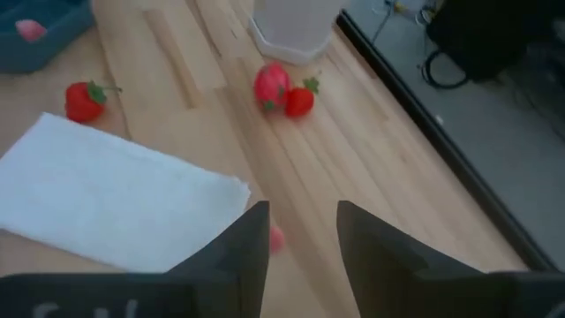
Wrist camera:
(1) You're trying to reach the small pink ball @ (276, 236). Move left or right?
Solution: left
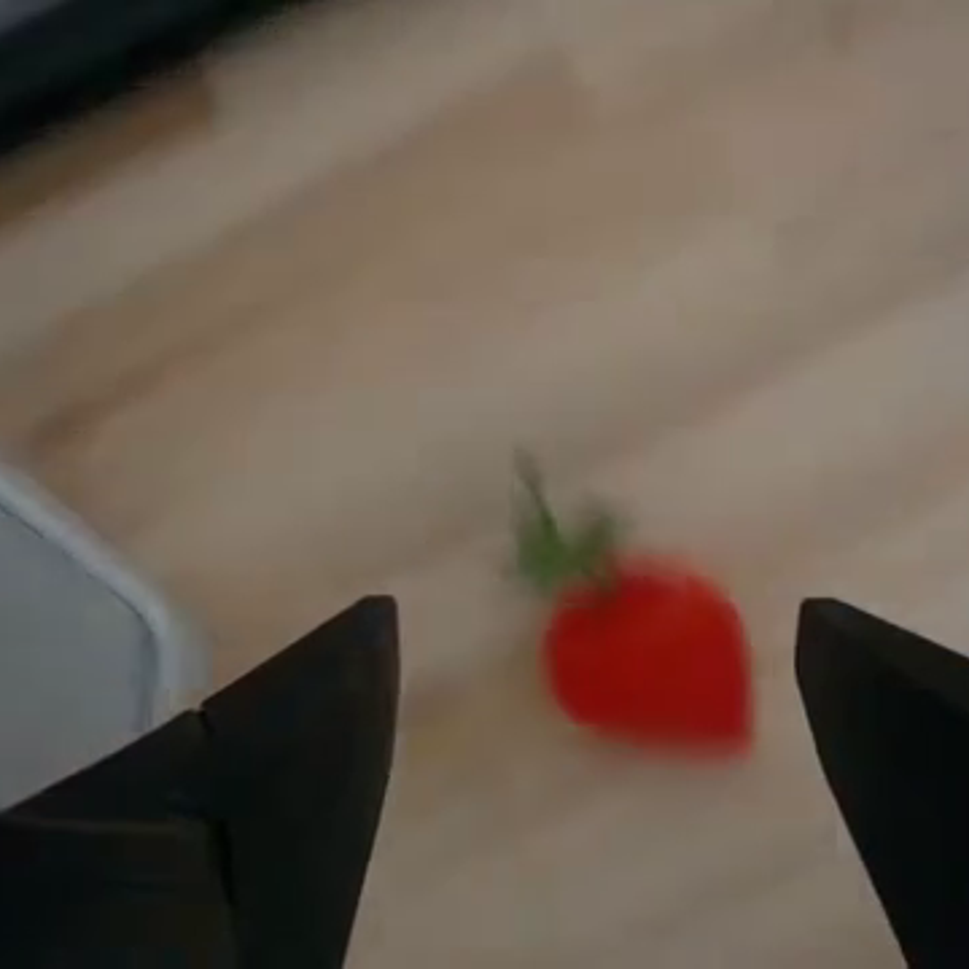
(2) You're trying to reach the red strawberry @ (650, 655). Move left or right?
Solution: right
